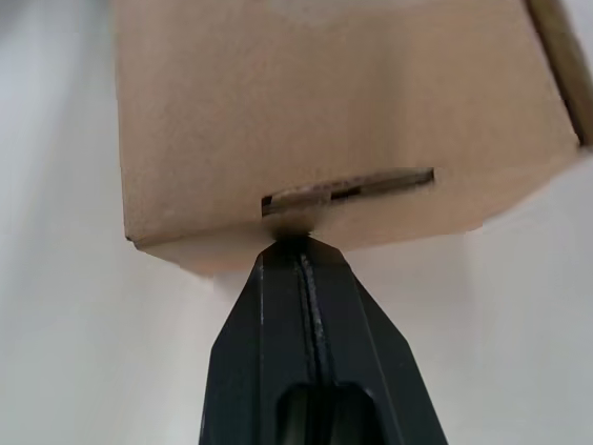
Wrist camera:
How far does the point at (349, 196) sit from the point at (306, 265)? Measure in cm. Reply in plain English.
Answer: It comes to 1.5 centimetres.
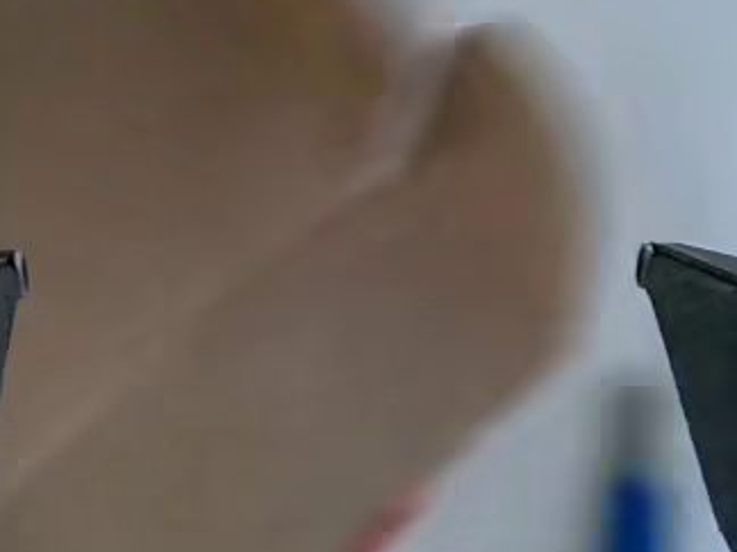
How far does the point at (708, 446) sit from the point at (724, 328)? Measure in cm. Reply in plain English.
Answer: It comes to 1.3 centimetres.
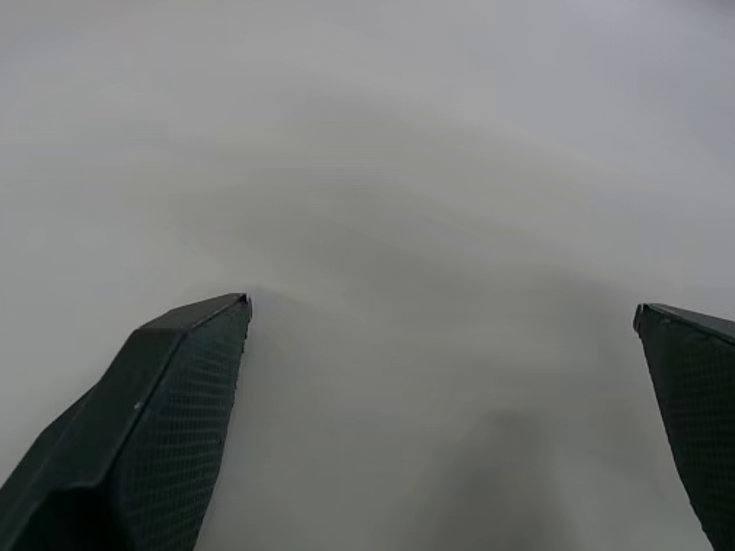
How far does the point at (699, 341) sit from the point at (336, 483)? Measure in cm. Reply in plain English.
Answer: It comes to 5.9 centimetres.
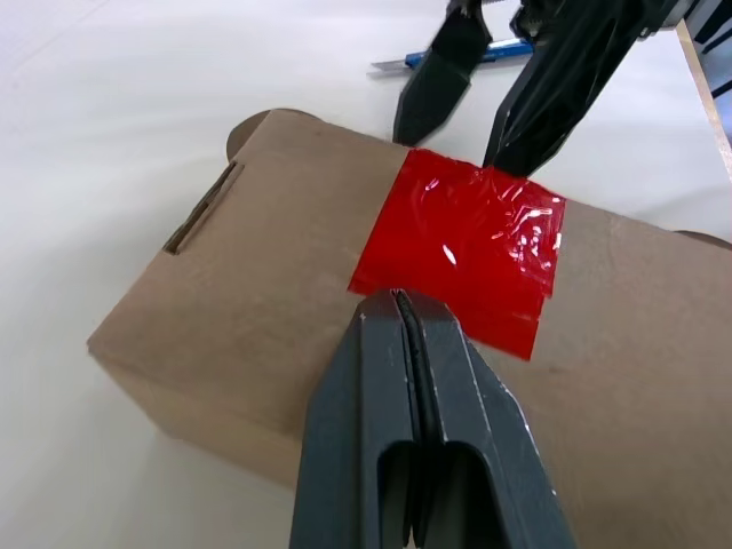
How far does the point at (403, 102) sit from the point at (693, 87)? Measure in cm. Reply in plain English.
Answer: It comes to 22.9 centimetres.
